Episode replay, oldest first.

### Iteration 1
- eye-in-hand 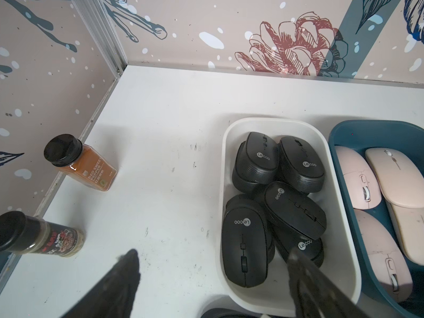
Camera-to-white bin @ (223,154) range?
0.271 metres, roughly.
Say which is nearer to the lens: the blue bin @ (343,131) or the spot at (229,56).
It looks like the blue bin @ (343,131) is nearer.
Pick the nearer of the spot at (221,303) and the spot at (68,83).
Looks like the spot at (221,303).
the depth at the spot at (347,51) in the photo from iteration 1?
About 0.413 metres from the camera.
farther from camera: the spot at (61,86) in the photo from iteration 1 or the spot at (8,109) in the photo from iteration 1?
I'd go with the spot at (61,86) in the photo from iteration 1.

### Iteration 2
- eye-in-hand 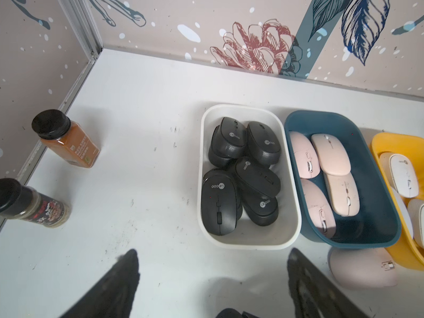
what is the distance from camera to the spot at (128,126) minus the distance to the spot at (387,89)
That's about -0.179 metres.
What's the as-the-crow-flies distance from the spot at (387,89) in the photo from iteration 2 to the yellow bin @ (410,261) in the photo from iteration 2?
~0.514 metres
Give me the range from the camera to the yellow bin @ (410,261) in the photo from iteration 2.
0.293 metres from the camera.
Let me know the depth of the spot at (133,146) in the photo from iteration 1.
0.366 metres from the camera.
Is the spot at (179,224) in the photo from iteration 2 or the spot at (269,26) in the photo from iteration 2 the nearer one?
The spot at (179,224) in the photo from iteration 2 is closer.
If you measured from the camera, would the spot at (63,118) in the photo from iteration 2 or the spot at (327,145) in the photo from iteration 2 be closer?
The spot at (63,118) in the photo from iteration 2 is nearer the lens.
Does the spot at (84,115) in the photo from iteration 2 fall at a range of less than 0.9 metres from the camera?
Yes.
